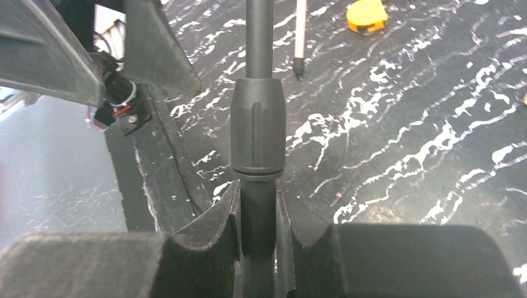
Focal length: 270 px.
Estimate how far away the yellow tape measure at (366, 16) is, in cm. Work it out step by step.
Physical size ≈ 6.3 cm
Endpoints: (347, 16), (387, 16)
Size in the image = 387 − 347 = 40 px
Distance = focal length × physical size ÷ size in the image = 270 × 6.3 ÷ 40 = 42.5 cm
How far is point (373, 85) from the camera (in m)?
0.401
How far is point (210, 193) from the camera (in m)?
0.421
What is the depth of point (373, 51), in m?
0.425
